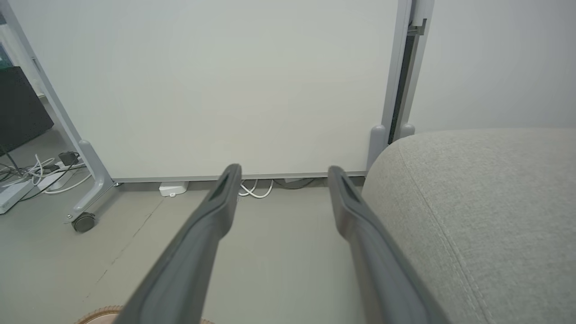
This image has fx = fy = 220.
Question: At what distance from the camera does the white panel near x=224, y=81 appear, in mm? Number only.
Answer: 586

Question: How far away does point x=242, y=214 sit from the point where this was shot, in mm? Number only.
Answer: 710

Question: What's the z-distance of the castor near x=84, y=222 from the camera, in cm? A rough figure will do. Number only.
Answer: 69

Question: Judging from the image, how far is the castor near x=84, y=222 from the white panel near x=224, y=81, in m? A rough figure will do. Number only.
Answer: 0.65

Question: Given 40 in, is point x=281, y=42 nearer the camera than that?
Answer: yes

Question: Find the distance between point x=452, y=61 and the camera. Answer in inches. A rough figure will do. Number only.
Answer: 21

